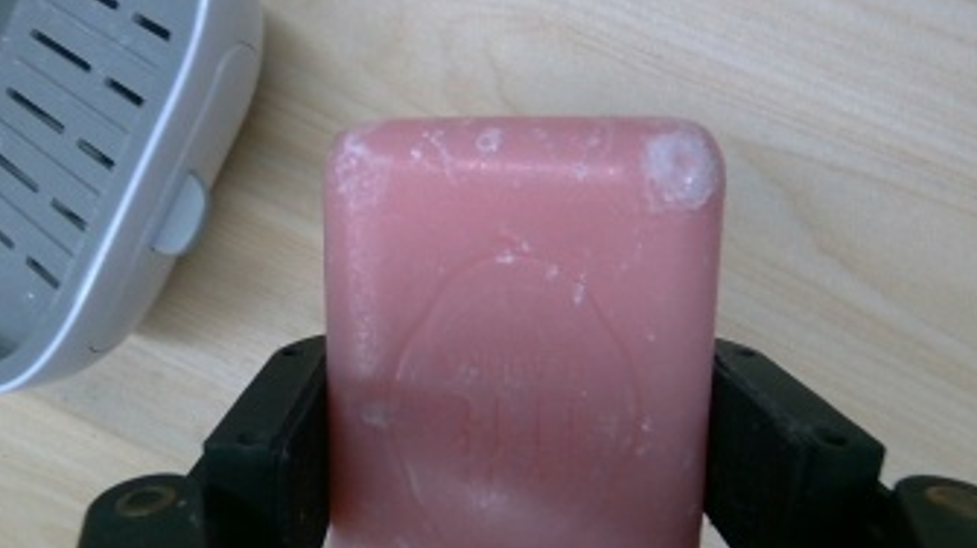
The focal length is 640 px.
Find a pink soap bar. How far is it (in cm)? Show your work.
Location: (520, 386)
Edge pixels: (331, 394), (710, 394)
Size in pixels = 710 - 331 = 379 px
Physical size ≈ 4.8 cm
Distance = focal length · physical size / size in pixels = 640 · 4.8 / 379 = 8.1 cm
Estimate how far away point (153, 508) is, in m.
0.065
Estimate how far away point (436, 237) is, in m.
0.077
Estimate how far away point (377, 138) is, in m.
0.077
